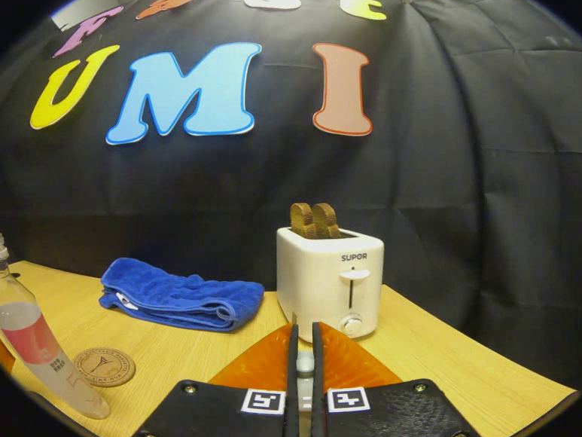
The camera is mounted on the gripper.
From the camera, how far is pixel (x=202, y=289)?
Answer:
The image puts pixel (x=202, y=289) at a depth of 430 mm.
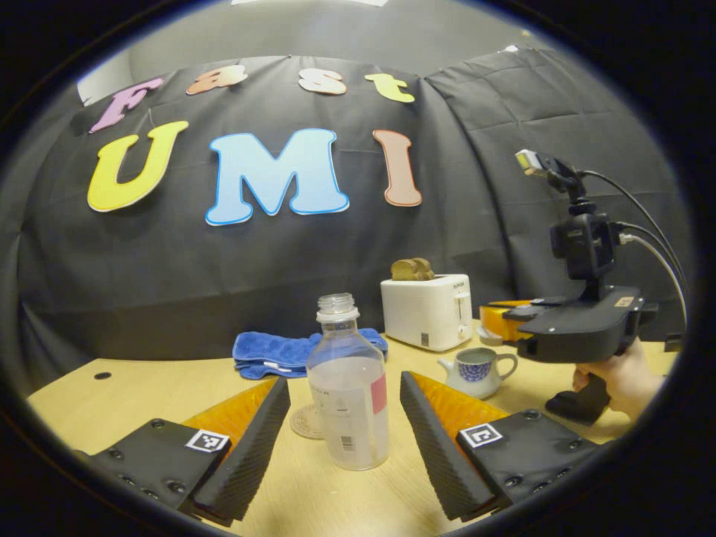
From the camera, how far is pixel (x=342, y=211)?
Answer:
The image puts pixel (x=342, y=211) at a depth of 628 mm.
